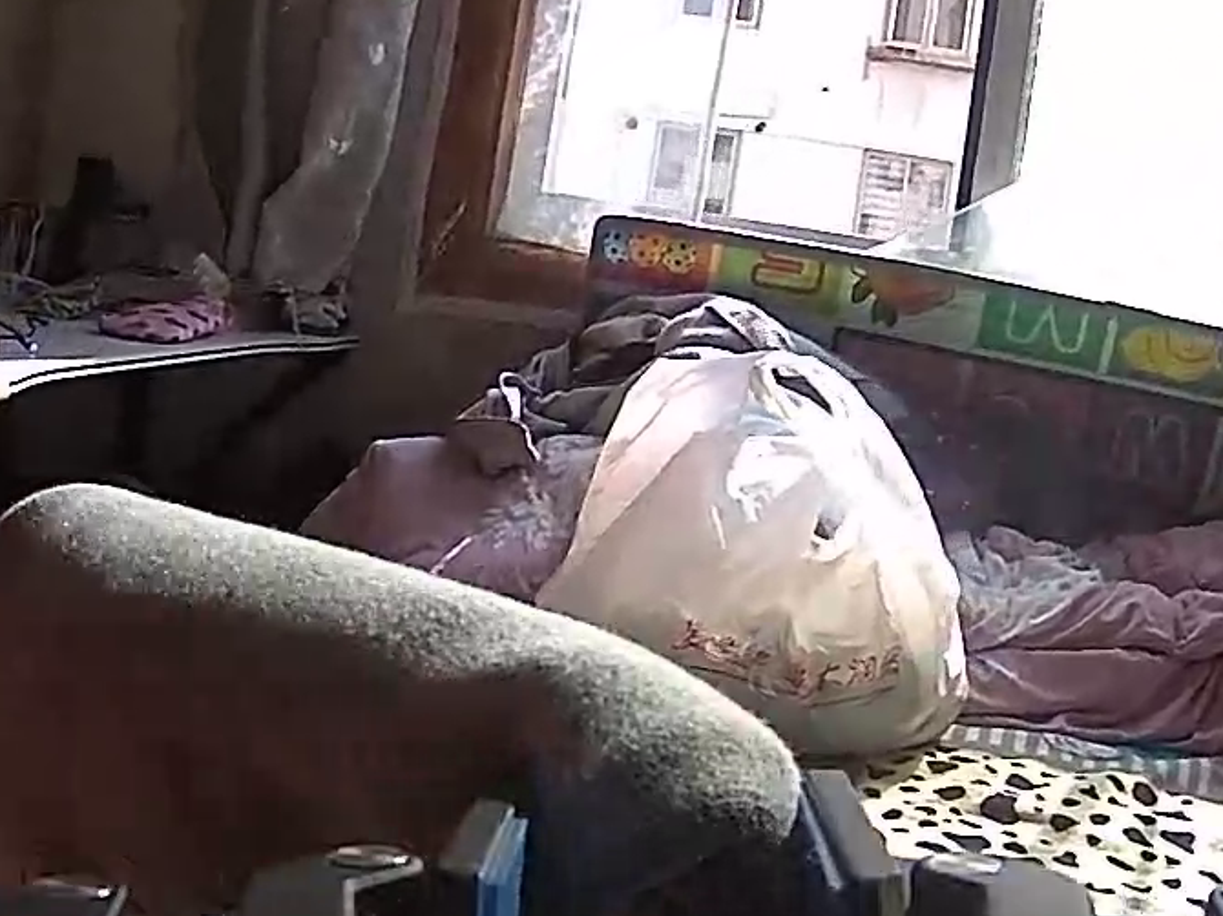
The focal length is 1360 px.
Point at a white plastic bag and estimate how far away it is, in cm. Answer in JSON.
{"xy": [756, 539], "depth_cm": 118.6}
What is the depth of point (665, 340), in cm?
144.5
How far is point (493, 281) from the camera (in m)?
1.852
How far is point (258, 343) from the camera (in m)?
1.655
